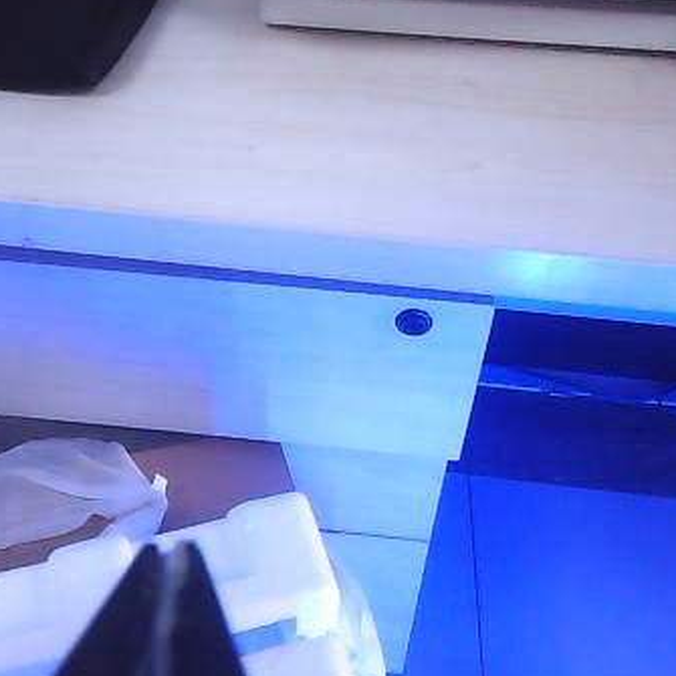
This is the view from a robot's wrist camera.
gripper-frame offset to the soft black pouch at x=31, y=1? 110 millimeters left, 52 millimeters down and 379 millimeters forward
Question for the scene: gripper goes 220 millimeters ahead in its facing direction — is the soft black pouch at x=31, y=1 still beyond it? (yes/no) Yes
